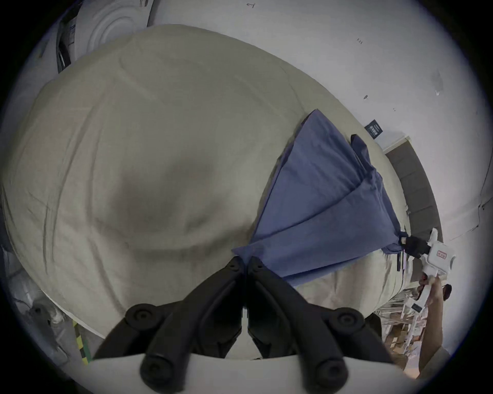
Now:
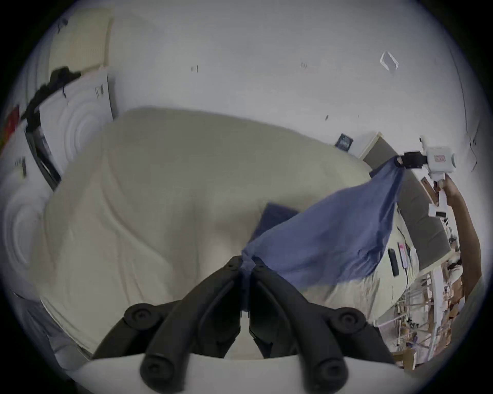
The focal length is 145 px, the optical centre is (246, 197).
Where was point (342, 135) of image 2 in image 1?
[374, 121]
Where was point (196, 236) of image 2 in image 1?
[221, 97]
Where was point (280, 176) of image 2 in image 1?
[321, 108]
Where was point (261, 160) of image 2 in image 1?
[303, 88]
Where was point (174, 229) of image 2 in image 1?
[194, 84]
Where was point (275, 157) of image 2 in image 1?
[315, 95]
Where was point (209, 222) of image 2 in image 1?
[243, 94]
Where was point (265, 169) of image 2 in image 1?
[307, 95]
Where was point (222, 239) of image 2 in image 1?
[256, 113]
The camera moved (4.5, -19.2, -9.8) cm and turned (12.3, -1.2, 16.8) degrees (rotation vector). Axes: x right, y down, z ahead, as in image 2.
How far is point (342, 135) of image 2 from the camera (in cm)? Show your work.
In image 1: (374, 121)
Lens distortion: too large to triangulate
Estimated depth ≈ 100.4 cm
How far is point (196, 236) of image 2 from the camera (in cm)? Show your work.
In image 1: (221, 97)
Lens distortion: too large to triangulate
Estimated depth ≈ 32.7 cm
